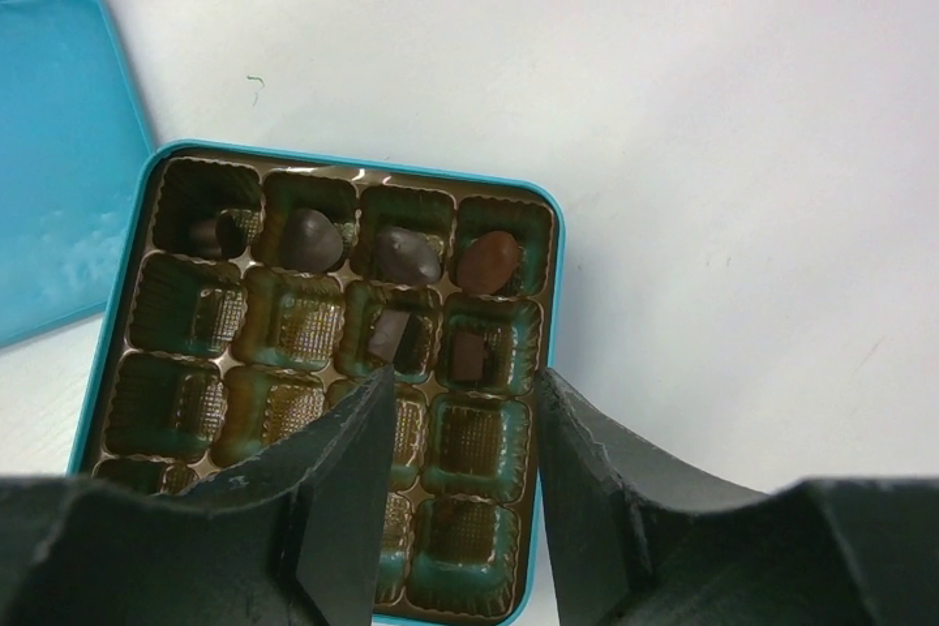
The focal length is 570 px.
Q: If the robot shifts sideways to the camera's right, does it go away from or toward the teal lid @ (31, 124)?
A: away from
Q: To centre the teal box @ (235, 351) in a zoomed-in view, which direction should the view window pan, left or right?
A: left
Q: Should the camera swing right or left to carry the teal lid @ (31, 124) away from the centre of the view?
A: right
